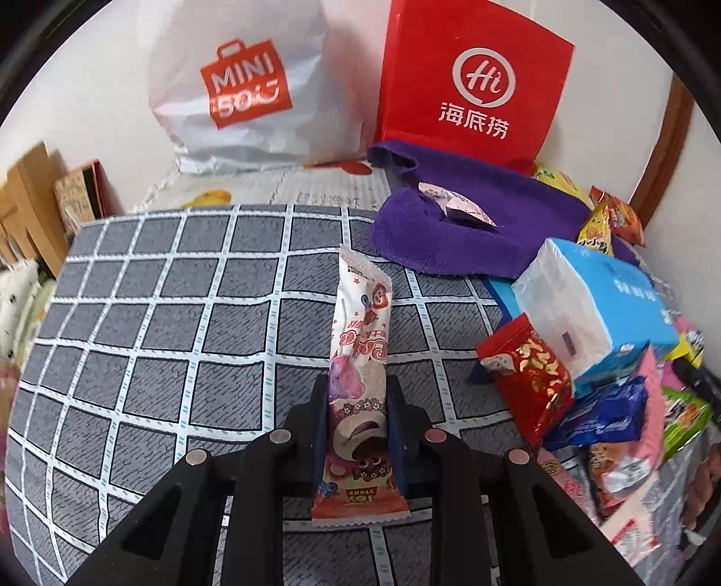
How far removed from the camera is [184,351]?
125mm

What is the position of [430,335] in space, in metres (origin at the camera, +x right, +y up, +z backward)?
(0.042, -0.013, -0.149)

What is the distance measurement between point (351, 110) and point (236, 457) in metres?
0.34

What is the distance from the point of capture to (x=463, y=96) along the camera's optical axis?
239 mm

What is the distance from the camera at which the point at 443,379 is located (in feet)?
0.43

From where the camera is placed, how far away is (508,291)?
18.1cm

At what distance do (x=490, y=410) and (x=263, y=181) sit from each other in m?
0.28

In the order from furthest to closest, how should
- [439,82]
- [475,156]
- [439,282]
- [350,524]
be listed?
[475,156] > [439,82] > [439,282] > [350,524]

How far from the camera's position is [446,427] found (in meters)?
0.12

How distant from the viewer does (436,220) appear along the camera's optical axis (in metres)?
0.16

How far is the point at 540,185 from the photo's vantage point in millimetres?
305

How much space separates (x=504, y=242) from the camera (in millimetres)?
160

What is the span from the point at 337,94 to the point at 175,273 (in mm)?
244

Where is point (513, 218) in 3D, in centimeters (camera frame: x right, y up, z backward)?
(17.9, 10.6, -26.3)

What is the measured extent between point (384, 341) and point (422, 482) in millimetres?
60

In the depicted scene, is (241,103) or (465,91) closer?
(241,103)

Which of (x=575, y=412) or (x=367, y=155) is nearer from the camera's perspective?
(x=575, y=412)

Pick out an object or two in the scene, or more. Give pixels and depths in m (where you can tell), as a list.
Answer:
- long pink-and-white snack bar wrapper (361,333): 0.110 m
- blue tissue pack (594,307)
- white plastic bag (239,85)
- red packet (526,375): 0.112 m
- blue packet (599,414)
- grey checked cover (157,325): 0.132 m
